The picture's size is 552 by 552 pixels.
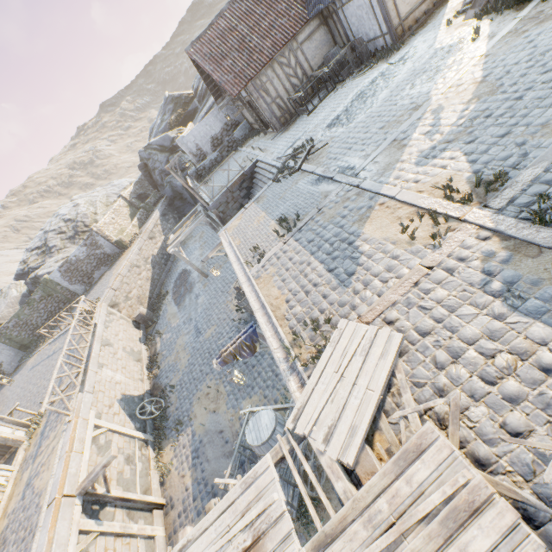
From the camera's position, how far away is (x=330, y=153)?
9969 mm

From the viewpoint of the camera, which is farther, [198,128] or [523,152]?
[198,128]

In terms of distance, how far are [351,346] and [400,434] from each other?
1429 mm

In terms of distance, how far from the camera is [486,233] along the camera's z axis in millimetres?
4438

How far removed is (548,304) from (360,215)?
4064mm

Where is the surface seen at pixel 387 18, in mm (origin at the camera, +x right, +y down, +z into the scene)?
(4708, -10851, 11633)

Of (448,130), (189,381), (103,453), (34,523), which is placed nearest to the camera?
(448,130)

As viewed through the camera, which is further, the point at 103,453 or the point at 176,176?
the point at 176,176

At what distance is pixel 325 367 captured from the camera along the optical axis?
183 inches

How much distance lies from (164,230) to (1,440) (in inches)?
751

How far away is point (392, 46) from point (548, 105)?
9.54 m

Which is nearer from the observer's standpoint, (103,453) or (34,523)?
(34,523)

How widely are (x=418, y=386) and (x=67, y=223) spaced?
3872 centimetres

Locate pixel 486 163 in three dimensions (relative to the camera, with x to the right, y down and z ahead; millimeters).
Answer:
(4032, -2152, 5277)

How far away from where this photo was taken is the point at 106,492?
8.33 m

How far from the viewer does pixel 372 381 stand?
404cm

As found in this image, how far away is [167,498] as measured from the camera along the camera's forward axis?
9.55 metres

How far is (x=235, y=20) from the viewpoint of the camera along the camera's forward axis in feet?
49.0

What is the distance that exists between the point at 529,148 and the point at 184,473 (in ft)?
42.6

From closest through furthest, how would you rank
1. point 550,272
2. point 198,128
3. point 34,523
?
point 550,272, point 34,523, point 198,128

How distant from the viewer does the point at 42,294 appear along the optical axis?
956 inches

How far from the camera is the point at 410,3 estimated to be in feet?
38.2

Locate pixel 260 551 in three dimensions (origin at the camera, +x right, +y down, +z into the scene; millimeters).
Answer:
(-192, 3498, 3504)
